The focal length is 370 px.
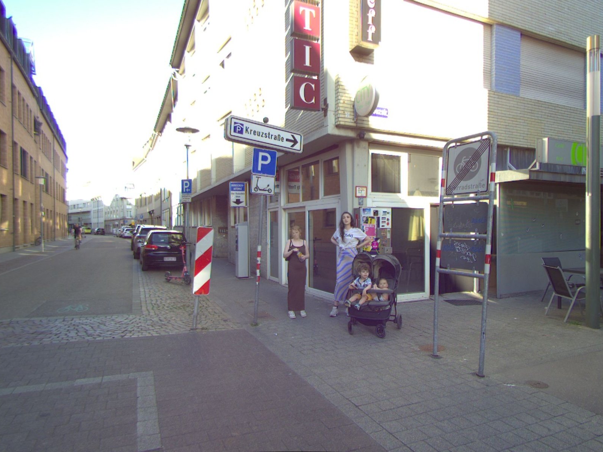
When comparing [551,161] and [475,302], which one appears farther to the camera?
[551,161]

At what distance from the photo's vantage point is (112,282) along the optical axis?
9.95 m

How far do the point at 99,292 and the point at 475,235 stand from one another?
8655mm

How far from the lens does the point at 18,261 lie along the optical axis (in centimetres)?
1605

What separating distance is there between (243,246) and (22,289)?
5.56 metres

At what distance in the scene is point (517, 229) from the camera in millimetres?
8534

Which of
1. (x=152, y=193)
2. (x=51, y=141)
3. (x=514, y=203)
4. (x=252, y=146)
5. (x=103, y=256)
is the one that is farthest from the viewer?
(x=152, y=193)

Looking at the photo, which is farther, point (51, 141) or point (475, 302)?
point (51, 141)

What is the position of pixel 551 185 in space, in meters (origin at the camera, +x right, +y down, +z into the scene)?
(6.10, -0.94, 9.11)

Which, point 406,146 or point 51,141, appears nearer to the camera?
point 406,146

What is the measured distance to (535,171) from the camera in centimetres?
760

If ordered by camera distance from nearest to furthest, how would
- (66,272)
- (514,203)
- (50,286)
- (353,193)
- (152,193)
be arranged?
(353,193), (514,203), (50,286), (66,272), (152,193)

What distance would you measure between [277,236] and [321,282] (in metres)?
1.71

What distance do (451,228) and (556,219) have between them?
6402 mm

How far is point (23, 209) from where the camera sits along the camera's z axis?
2877 centimetres

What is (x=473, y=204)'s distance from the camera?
27.8 feet

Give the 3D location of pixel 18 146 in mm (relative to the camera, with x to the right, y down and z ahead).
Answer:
(-20624, -5583, 26946)

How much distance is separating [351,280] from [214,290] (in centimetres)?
463

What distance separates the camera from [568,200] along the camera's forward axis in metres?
9.36

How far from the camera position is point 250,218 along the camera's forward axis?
488 inches

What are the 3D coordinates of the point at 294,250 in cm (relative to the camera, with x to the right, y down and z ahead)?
(-12, 41, 646)

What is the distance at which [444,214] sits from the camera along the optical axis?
15.0ft

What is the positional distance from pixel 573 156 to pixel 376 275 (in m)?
5.70
